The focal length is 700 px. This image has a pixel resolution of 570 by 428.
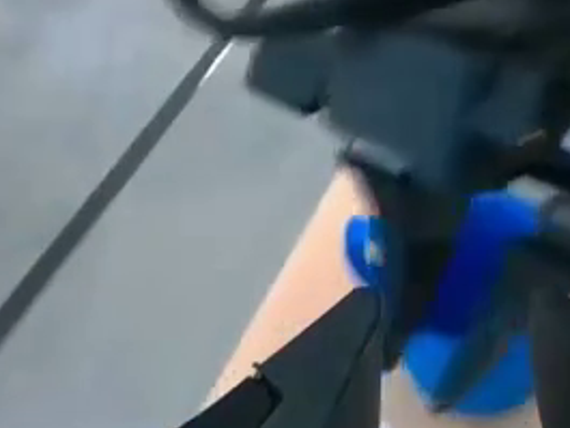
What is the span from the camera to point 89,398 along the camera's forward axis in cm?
160.3

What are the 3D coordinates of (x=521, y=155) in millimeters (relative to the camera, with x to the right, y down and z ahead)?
(51, -12, 144)

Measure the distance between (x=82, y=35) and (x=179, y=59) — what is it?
0.451 metres

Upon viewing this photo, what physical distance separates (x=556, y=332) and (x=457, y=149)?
67mm

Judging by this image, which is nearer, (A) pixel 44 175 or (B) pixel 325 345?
(B) pixel 325 345

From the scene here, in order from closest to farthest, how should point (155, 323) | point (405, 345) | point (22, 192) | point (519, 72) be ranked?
point (519, 72)
point (405, 345)
point (155, 323)
point (22, 192)

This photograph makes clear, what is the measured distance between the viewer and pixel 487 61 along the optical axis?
0.137 metres

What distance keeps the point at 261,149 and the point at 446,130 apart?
1.844 m

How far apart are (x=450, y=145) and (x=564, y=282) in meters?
0.067

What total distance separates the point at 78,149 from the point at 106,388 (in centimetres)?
84.1

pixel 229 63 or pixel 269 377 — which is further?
pixel 229 63

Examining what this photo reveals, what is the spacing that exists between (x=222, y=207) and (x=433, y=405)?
165.6cm

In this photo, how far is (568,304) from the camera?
95mm

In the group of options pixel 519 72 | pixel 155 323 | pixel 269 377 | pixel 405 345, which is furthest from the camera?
pixel 155 323

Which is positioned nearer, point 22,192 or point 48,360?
point 48,360

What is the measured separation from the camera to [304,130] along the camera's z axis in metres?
1.991

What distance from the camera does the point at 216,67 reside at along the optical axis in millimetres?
2284

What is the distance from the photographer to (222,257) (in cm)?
176.3

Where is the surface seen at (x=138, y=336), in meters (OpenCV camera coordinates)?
(-0.327, 0.280, 1.675)

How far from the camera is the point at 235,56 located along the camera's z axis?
2291mm

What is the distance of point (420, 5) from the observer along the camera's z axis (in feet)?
0.487

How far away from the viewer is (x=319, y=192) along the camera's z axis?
1819 mm

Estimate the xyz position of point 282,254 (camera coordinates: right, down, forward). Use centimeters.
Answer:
(0.1, 9.8, 171.7)
